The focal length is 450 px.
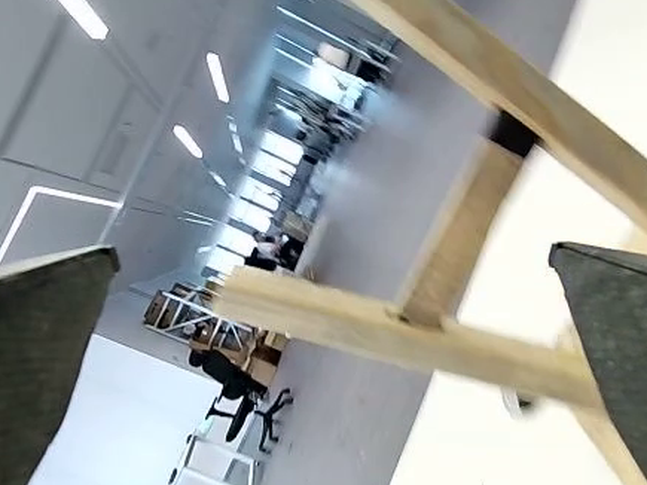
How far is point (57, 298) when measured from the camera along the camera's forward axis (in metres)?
0.079

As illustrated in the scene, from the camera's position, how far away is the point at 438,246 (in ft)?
0.520

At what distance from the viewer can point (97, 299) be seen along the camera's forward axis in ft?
0.299

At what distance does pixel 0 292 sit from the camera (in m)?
0.068

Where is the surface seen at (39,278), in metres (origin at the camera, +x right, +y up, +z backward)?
(-0.044, -0.006, -0.076)

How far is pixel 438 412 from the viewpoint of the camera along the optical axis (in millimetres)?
392

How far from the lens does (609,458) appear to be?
20.3 cm

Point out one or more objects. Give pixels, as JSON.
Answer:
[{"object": "crossbar", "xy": [466, 220]}]

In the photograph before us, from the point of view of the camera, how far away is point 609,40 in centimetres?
40.1

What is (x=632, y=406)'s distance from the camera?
68mm

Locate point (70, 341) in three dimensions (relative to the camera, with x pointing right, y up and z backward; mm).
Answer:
(-43, -17, -83)
